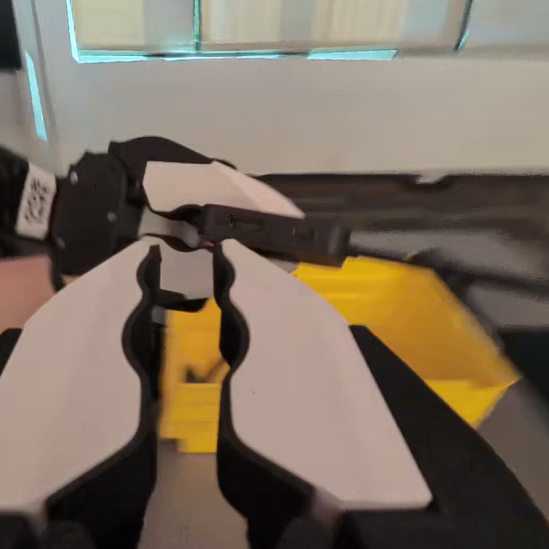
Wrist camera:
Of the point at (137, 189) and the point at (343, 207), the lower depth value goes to the point at (137, 189).
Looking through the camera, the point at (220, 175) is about twenty-two centimetres away.
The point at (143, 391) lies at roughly eight centimetres from the camera.
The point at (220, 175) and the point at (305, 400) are sixteen centimetres apart.
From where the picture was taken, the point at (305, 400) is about eight centimetres away.
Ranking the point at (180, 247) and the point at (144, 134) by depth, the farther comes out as the point at (144, 134).
